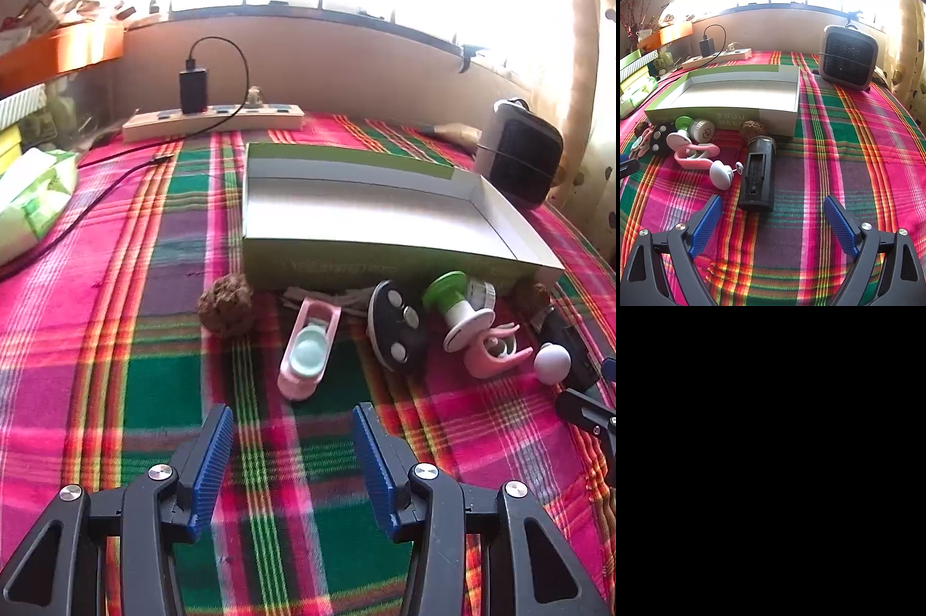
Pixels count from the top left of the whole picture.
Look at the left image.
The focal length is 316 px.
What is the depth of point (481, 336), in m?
0.143
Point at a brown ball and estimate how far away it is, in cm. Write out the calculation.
Pixel: (225, 305)
Endpoints: (224, 275), (226, 338)
Apparent size = sqrt((226 - 224)^2 + (338 - 275)^2) = 63 px
Actual size ≈ 2.8 cm
Depth = focal length * actual size / apparent size = 316 * 2.8 / 63 = 14.0 cm
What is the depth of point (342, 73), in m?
0.431
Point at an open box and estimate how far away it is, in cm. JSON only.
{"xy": [372, 228], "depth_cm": 21.8}
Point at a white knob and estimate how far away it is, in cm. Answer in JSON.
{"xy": [552, 363], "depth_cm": 13.7}
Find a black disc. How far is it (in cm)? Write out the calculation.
Pixel: (396, 322)
Endpoints: (381, 282), (410, 373)
Apparent size = sqrt((410 - 381)^2 + (373 - 282)^2) = 96 px
Actual size ≈ 4.5 cm
Depth = focal length * actual size / apparent size = 316 * 4.5 / 96 = 14.8 cm
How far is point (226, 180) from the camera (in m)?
0.251
